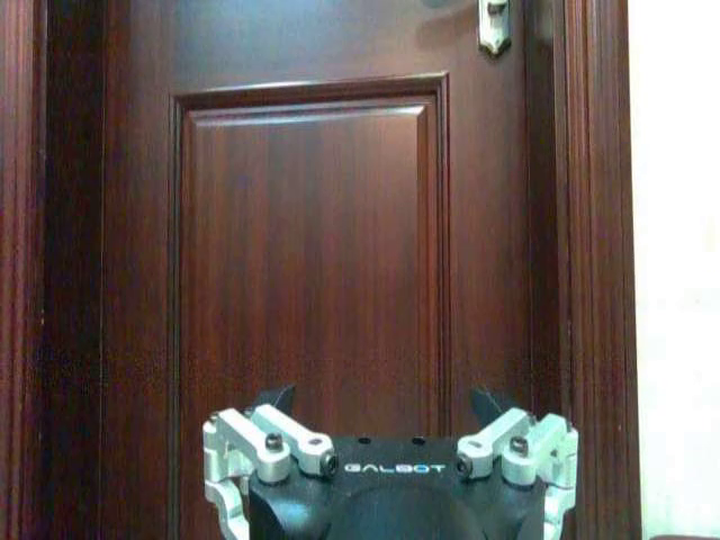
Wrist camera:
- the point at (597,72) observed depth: 44.0 centimeters.
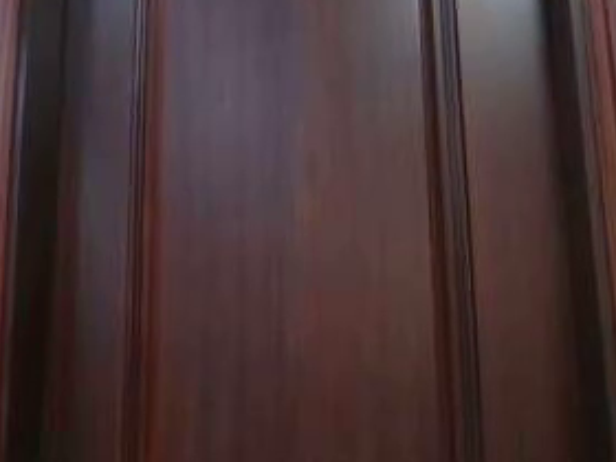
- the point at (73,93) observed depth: 104.9 centimeters.
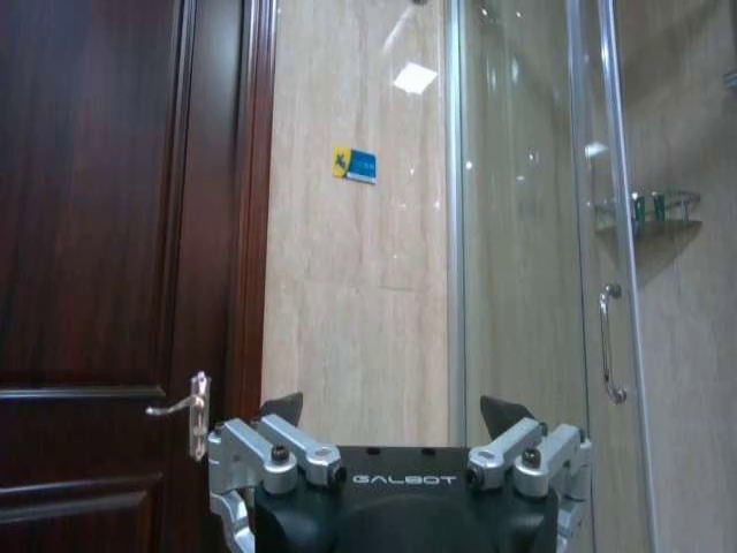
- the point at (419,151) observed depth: 109.0 centimeters.
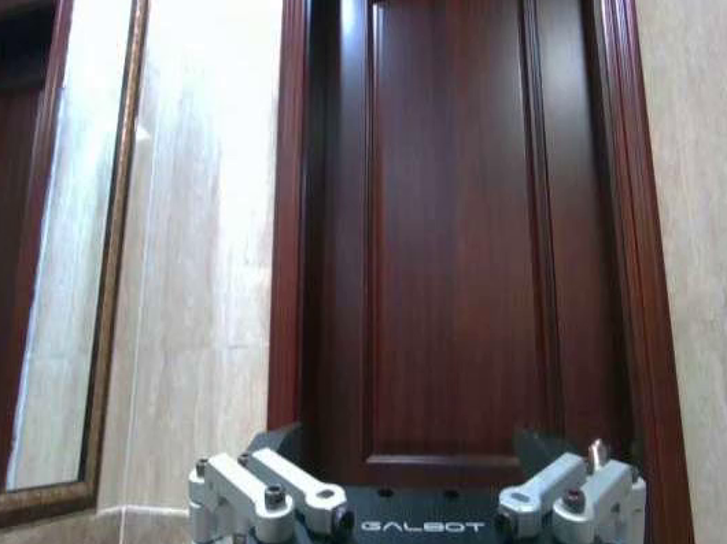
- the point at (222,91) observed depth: 122.2 centimeters.
